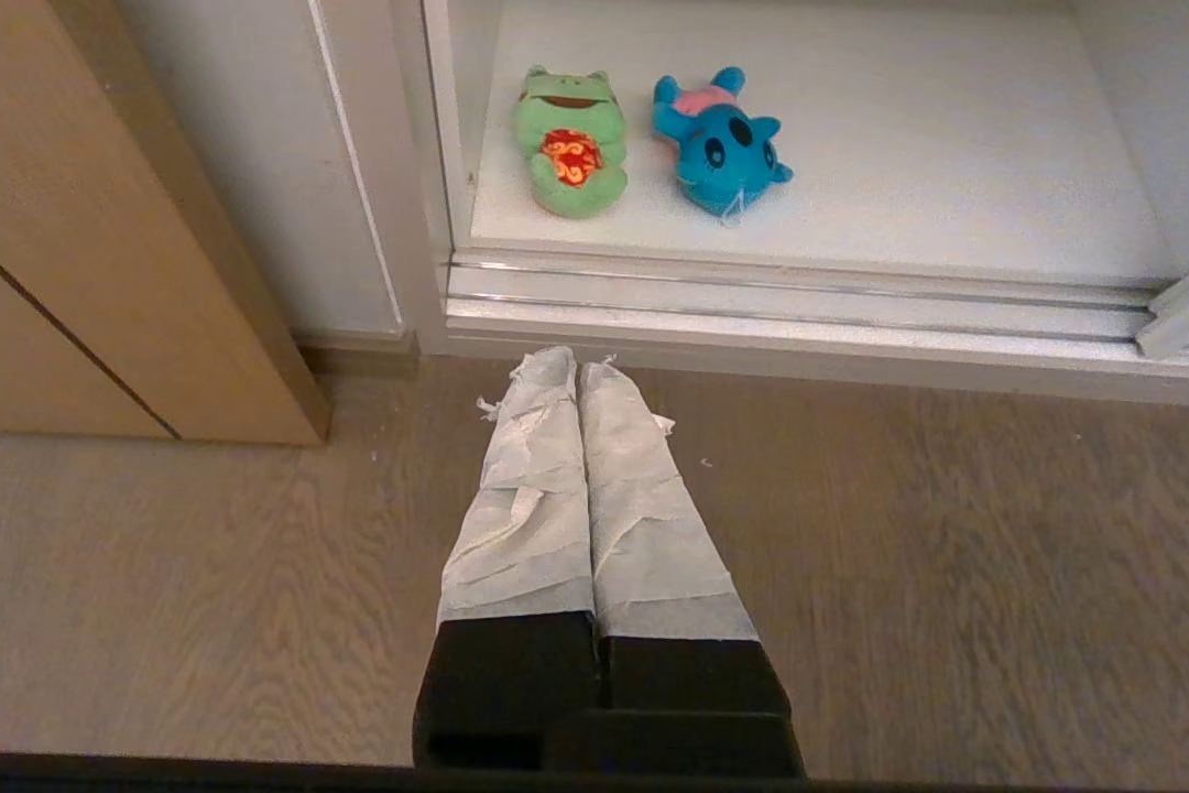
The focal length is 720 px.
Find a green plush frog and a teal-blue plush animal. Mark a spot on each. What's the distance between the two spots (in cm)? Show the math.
Green plush frog: pixel (567, 117), depth ~ 76.7 cm
Teal-blue plush animal: pixel (728, 161), depth ~ 73.0 cm
Difference across the image ~ 17.2 cm
Depth difference = 76.7 - 73.0 = 3.7 cm
Total distance = sqrt(difference across the image**2 + depth difference**2) = sqrt(17.2**2 + 3.7**2) = 17.6 cm
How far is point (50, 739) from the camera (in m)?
0.63
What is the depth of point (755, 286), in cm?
76.8
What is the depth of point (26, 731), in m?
0.65
